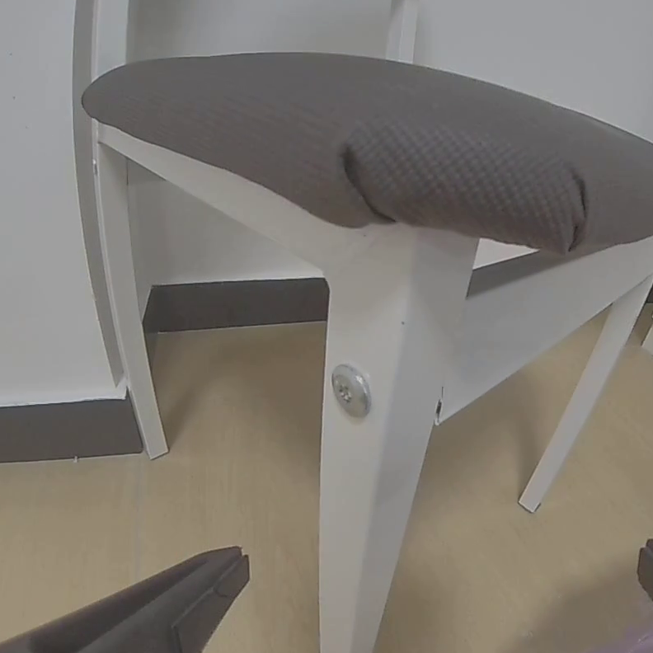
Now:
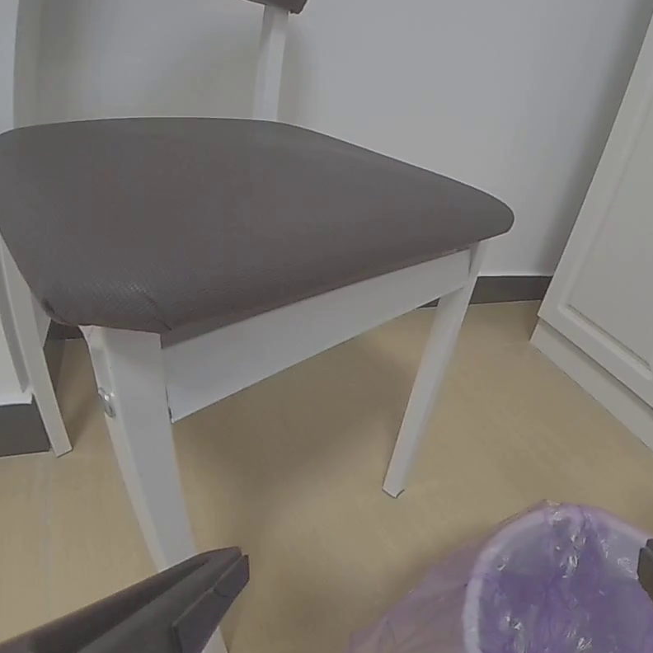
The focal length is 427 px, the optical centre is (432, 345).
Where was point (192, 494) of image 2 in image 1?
[308, 505]
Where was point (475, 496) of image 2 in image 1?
[613, 511]
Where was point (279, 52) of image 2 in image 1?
[412, 22]
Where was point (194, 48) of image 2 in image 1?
[308, 21]
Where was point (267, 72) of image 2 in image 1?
[400, 41]
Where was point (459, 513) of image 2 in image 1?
[600, 529]
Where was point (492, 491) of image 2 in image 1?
[630, 506]
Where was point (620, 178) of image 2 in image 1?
out of view
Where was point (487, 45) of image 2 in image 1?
[602, 31]
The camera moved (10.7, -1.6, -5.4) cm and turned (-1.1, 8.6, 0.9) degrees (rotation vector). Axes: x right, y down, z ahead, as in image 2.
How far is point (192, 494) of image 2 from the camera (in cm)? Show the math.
Same point in image 1: (308, 505)
Lens distortion: too large to triangulate
Depth ≈ 50.5 cm
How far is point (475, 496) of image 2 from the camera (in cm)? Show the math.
Same point in image 1: (613, 511)
Lens distortion: too large to triangulate
Depth ≈ 64.4 cm
